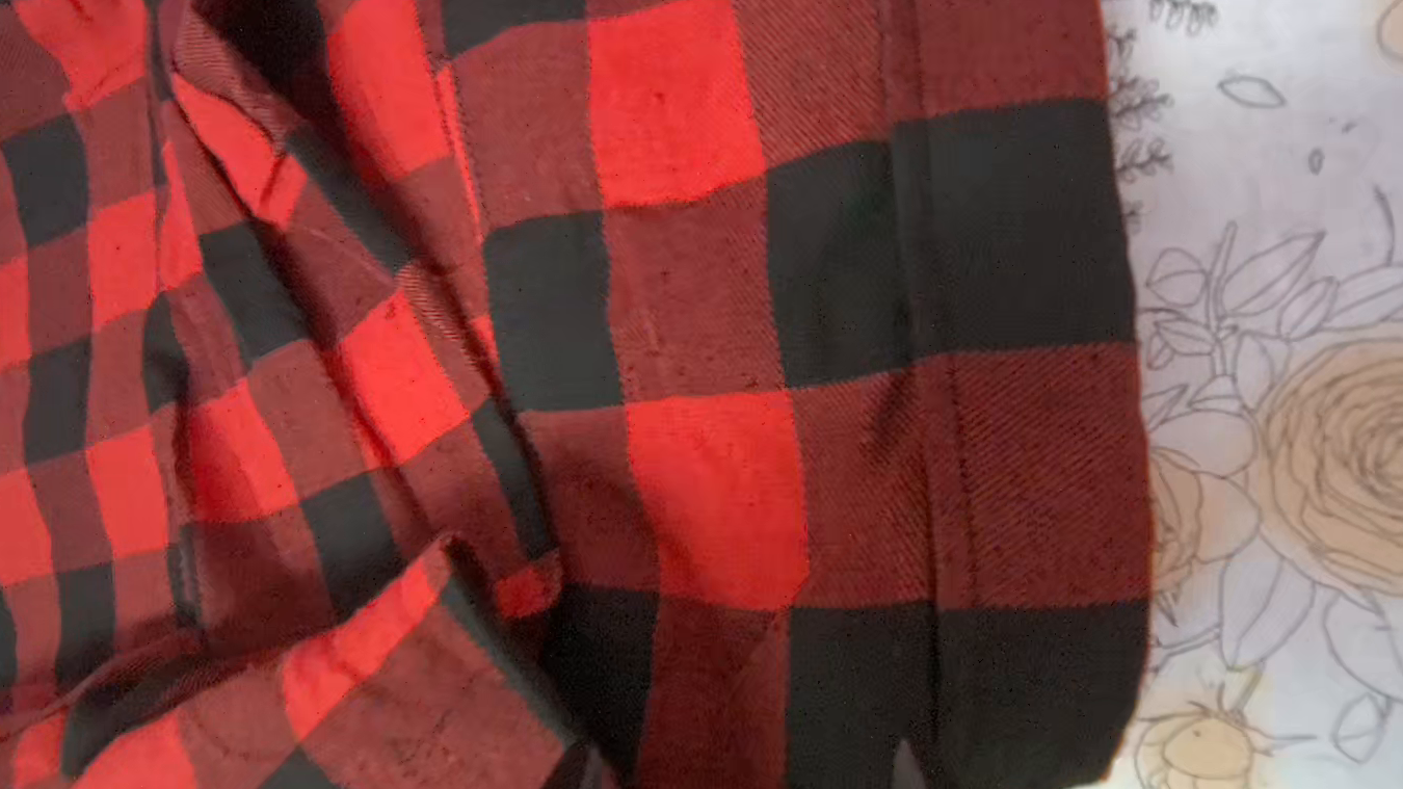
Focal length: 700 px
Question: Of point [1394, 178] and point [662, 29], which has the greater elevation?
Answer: point [662, 29]

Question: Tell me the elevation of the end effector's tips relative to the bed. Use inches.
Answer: 2.2

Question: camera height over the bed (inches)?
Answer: 5.6

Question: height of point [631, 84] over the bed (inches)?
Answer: 1.0

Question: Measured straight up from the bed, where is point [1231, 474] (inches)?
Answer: 0.0

